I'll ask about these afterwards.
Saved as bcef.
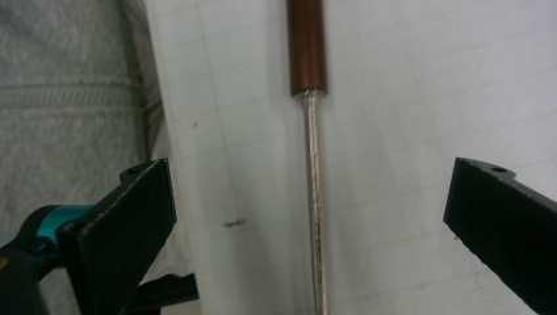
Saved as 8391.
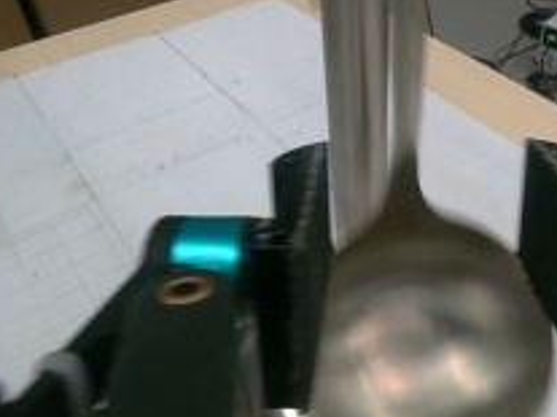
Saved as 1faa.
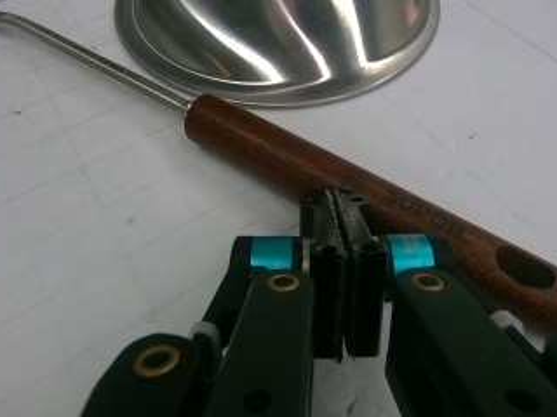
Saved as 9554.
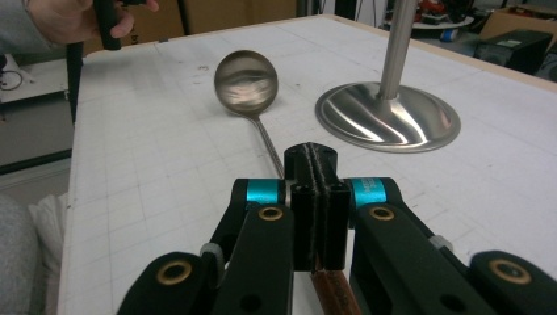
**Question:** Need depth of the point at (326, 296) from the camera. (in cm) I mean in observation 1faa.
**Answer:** 7.4 cm

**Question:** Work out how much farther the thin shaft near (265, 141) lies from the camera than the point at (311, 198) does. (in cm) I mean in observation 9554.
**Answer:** 18.6 cm

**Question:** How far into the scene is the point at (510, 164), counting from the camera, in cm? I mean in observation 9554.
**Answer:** 23.3 cm

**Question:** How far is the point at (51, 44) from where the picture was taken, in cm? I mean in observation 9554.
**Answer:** 38.4 cm

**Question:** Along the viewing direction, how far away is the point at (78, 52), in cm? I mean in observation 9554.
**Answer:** 45.4 cm

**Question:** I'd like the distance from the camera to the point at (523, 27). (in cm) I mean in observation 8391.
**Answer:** 179.1 cm

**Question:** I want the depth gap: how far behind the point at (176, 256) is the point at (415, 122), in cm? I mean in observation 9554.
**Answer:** 21.3 cm

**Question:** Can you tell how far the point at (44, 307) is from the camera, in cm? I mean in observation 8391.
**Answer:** 34.5 cm

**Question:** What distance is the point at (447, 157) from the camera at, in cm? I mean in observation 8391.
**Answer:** 39.6 cm

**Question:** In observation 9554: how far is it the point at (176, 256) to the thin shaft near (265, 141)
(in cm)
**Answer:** 20.6 cm

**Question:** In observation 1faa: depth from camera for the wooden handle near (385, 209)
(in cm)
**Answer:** 9.1 cm

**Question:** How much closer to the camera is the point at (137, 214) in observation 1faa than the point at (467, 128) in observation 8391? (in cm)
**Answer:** 29.9 cm

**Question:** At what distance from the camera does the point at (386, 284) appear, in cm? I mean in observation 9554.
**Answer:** 5.4 cm

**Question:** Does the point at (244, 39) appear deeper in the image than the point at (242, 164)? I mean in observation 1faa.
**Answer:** Yes

